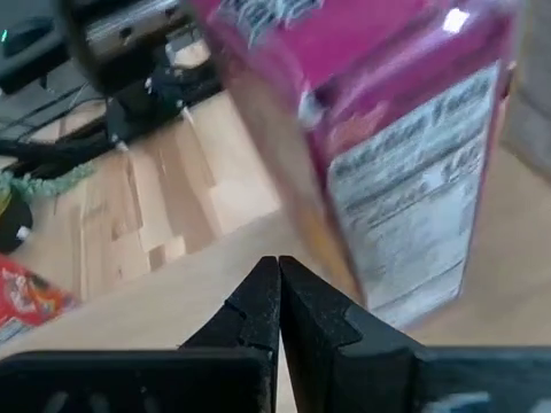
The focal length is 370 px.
When the spot at pixel [86, 250] and the spot at pixel [282, 71] are compared by distance to the camera, the closer is the spot at pixel [282, 71].
The camera sees the spot at pixel [479, 87] at a depth of 2.9 in.
The camera sees the spot at pixel [132, 291] at a depth of 7.9 in.
The range from the camera to the spot at pixel [497, 176] is 7.2 in.
Between the spot at pixel [142, 124] and the spot at pixel [94, 345], the lens is nearest to the spot at pixel [94, 345].
The distance separating the spot at pixel [86, 250] and the spot at pixel [132, 291] is roughly 11.1 in.
